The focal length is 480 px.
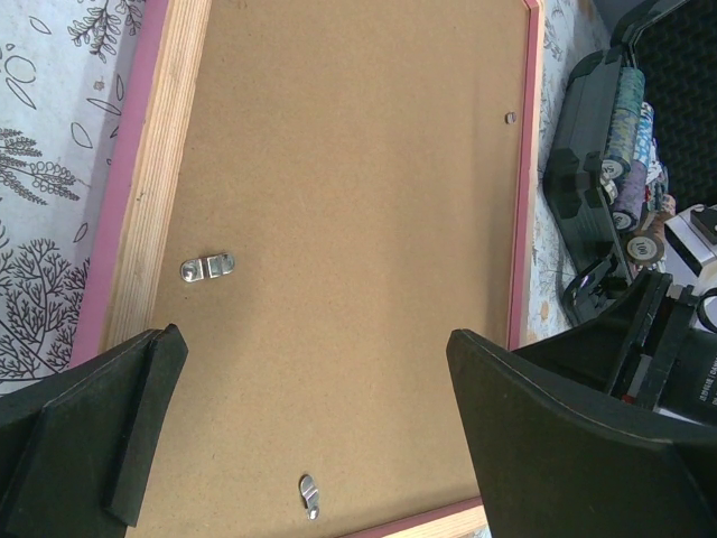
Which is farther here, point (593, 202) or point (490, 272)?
point (593, 202)

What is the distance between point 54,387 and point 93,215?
0.268 ft

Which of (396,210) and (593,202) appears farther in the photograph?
(593,202)

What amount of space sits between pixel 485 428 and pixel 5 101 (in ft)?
0.532

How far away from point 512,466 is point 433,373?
20.9cm

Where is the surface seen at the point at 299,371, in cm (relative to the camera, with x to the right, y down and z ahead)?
(-2.8, 4.8, 22.2)

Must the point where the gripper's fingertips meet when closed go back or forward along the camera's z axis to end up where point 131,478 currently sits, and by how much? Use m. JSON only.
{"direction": "back", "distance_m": 0.038}

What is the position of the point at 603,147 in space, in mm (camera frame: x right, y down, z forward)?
(227, -113, 468)

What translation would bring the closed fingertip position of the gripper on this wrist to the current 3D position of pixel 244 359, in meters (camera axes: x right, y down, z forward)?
(-0.033, 0.017, 0.050)

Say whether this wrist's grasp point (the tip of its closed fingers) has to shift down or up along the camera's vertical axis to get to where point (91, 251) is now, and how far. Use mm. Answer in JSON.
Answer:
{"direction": "up", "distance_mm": 26}

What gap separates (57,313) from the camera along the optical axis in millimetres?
143

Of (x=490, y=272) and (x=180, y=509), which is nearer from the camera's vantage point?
(x=180, y=509)

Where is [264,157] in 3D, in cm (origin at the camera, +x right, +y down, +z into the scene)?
(-4.1, -4.9, 20.8)

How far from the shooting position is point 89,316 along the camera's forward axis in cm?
14.4

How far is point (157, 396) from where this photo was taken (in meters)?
0.128

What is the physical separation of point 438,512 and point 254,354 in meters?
0.184

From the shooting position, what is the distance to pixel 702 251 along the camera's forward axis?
338 millimetres

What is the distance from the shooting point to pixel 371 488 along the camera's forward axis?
0.855 ft

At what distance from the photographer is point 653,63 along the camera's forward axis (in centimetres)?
57.7

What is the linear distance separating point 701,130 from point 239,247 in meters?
0.685

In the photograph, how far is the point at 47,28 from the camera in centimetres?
14.3

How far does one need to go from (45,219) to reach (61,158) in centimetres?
2.0

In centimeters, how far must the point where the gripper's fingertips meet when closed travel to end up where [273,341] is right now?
6.8

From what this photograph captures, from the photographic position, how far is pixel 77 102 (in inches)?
5.89

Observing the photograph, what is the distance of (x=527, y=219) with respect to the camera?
410mm

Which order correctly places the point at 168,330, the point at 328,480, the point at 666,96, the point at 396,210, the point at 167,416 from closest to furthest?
the point at 168,330 < the point at 167,416 < the point at 328,480 < the point at 396,210 < the point at 666,96

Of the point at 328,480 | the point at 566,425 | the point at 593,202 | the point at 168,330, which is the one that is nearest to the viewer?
the point at 566,425
